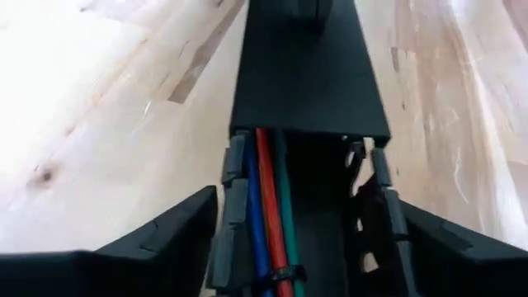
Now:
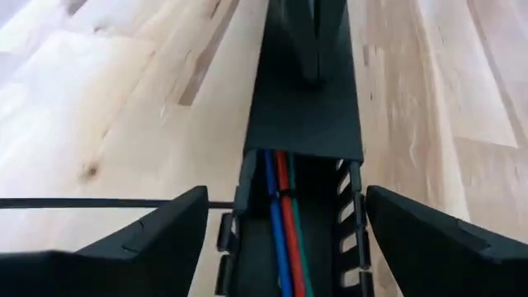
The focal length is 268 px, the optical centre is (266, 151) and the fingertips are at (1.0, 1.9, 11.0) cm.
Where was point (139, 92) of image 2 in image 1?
[122, 83]
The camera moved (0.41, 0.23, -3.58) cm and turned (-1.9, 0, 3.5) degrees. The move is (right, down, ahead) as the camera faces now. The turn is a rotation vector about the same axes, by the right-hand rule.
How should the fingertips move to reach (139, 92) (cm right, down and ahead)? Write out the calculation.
In image 1: (122, 83)
Lens distortion: small
Corrected for the turn = (122, 83) rotated by (1.9, 0, -3.5) degrees = (117, 82)
Disparity in x = 117 - 139 = -22 px
Pixels from centre = 117 - 266 = -149 px
Depth = (focal length * move right - pixels from centre * move ahead) / disparity = (268 * 0.41 - (-149) * (-3.58)) / (-22) = (109.88 - 533.42) / (-22) = -423.54 / (-22) = 19.3 cm
Right of the camera = (x - centre x) * depth / focal length = (139 - 266) * 19.3 / 268 = -9.1 cm
Down from the camera = (y - centre y) * depth / focal length = (92 - 151) * 19.3 / 268 = -4.2 cm
Offset = (right, down, depth) - fingertips = (-9.1, -4.2, 19.3) - (1.0, 1.9, 11.0) = (-10.1, -6.1, 8.3) cm
Between the fingers? no
